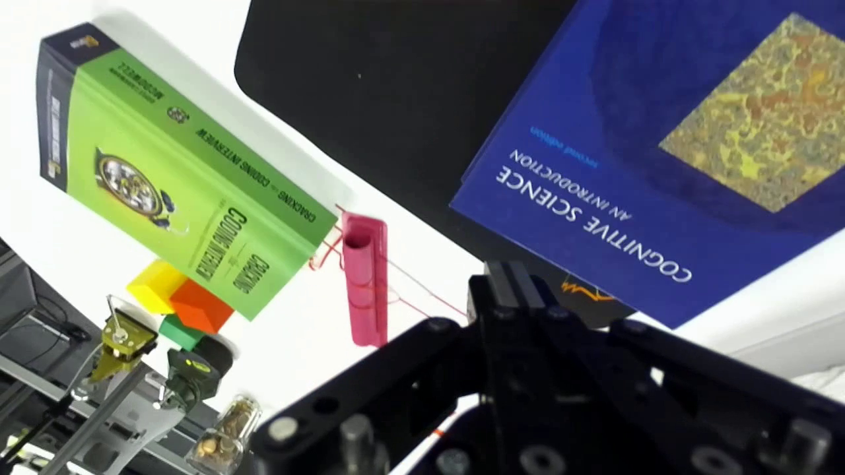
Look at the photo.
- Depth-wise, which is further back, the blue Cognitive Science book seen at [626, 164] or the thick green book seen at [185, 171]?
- The thick green book
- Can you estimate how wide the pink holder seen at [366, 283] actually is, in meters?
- 0.041 m
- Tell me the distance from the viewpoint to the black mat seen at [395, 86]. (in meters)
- 0.305 m
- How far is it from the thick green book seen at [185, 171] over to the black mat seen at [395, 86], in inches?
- 7.5 in
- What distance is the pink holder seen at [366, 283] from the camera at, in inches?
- 16.7 in
